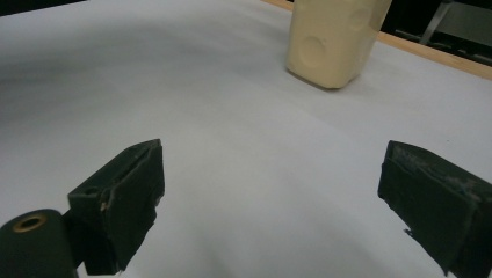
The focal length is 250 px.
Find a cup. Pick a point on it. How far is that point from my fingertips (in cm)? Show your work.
Where the fingertips would meet: pixel (265, 153), depth ≈ 11.2 cm
Cup: pixel (334, 41), depth ≈ 25.0 cm
Forward = object depth − fingertip depth = 25.0 − 11.2 = 13.8 cm
Right of the fingertips ≈ 8.0 cm
Down from the fingertips ≈ -10.4 cm
Straight-line distance = √(forward² + right² + down²) = √(13.8² + 8.0² + (-10.4)²) = 19.0 cm
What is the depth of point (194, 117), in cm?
25.3
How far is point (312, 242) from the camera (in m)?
0.171
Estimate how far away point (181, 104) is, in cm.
26.7
